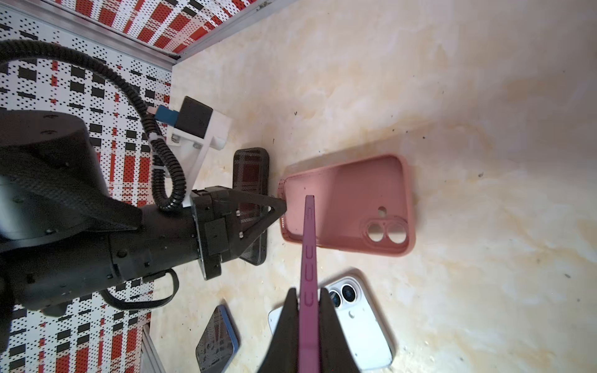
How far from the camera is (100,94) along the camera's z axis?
1.649ft

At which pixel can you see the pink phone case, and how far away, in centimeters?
(347, 207), 19.8 centimeters

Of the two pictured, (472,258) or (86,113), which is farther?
(86,113)

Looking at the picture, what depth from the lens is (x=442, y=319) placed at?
15.3cm

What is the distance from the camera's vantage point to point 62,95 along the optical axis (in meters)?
0.459

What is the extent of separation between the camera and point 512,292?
0.130m

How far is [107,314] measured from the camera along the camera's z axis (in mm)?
568

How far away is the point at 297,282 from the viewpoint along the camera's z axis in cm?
24.5

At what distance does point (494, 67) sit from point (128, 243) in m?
0.287

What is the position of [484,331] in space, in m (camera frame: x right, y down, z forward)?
(0.120, 0.093, 0.138)

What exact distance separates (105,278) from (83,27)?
1.928 feet

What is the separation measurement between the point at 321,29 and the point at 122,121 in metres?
0.573

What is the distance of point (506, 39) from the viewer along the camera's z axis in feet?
0.447

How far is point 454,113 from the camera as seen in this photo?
153 millimetres

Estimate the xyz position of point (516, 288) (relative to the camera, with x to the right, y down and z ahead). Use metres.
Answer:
(0.133, 0.062, 0.129)

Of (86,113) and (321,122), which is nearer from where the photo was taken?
(321,122)

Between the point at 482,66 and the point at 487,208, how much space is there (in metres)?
0.091
